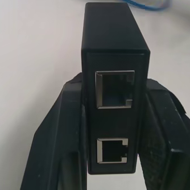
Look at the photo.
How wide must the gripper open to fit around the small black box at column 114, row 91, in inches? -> 0.8 in
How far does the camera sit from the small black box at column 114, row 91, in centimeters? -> 7.1 cm
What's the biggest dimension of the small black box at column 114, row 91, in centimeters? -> 7.3 cm
